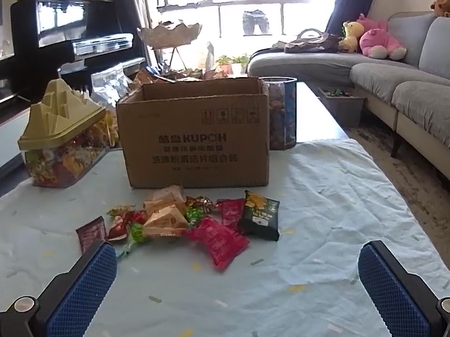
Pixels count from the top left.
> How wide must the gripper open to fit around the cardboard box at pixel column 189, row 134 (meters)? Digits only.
0.227
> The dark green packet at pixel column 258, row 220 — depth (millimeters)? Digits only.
349
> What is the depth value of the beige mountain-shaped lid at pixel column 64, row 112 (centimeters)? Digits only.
49.9
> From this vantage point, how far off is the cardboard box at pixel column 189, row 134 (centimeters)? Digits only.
43.0
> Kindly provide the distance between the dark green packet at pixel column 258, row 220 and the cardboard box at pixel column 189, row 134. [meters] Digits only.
0.167
